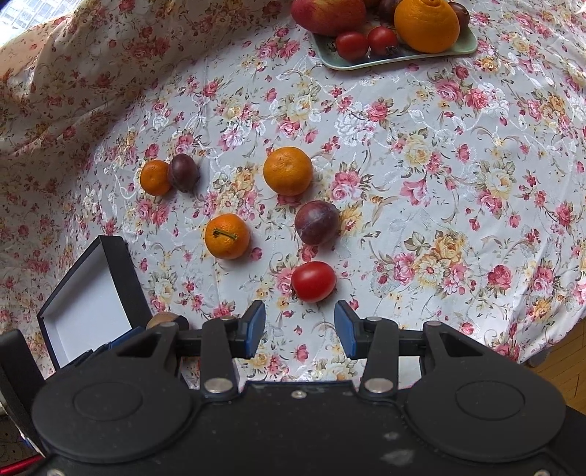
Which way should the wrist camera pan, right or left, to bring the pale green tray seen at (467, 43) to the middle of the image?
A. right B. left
A
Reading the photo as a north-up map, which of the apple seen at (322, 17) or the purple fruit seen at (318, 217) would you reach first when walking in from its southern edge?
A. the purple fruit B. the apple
A
